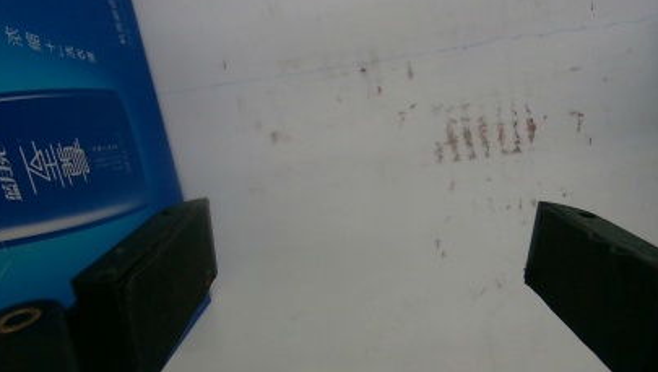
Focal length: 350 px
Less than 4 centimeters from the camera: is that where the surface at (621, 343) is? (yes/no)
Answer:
no
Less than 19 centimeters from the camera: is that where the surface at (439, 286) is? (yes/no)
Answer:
no
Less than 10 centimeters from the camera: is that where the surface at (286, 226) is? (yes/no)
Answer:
no
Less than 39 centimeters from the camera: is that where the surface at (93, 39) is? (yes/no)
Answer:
yes
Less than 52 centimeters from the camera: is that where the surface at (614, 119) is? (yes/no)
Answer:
yes
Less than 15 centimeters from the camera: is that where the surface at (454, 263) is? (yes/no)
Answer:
no
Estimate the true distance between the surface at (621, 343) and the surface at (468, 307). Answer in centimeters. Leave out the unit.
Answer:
22.8
